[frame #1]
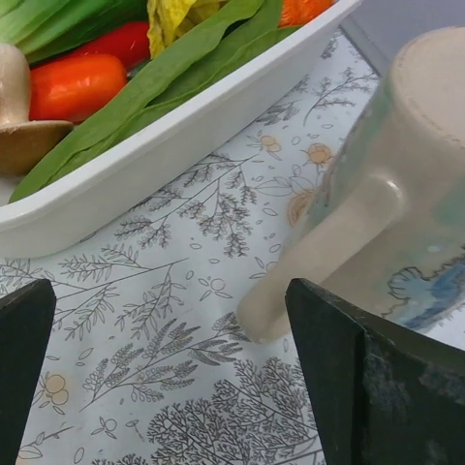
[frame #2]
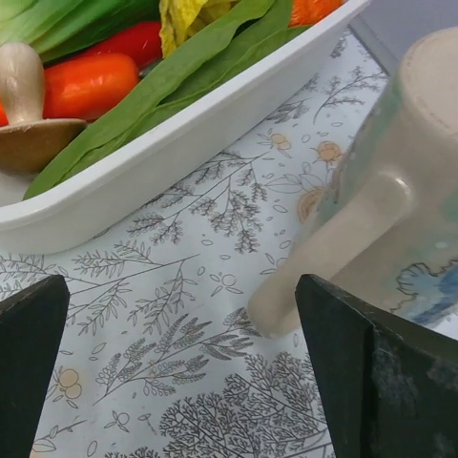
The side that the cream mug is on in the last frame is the right.
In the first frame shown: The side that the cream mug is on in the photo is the right.
